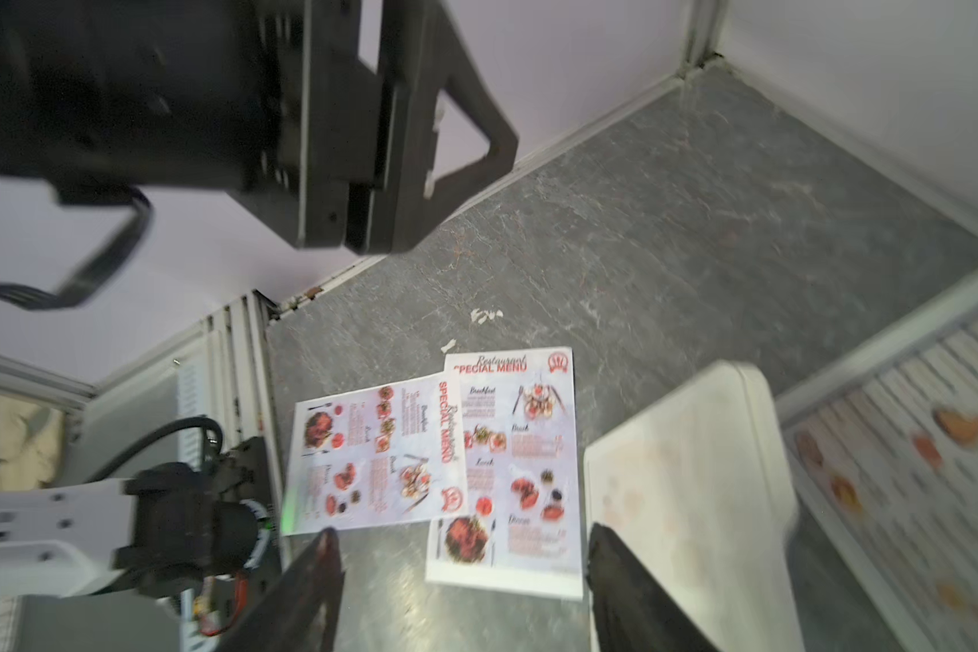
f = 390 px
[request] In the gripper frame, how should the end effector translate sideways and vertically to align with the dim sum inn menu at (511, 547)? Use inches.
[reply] 1.6 in to the right, then 8.8 in down.
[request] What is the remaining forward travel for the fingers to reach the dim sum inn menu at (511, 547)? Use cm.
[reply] 16.5 cm.
